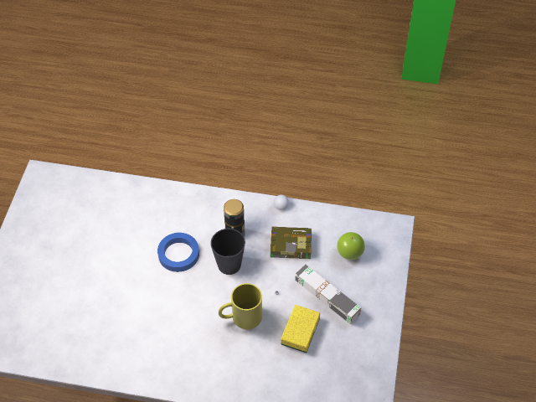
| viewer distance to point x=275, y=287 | 2.46 m |
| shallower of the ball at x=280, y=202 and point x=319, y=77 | the ball at x=280, y=202 |
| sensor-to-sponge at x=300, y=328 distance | 2.36 m |
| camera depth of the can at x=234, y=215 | 2.44 m |
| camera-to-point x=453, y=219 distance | 3.47 m |
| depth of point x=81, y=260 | 2.52 m |
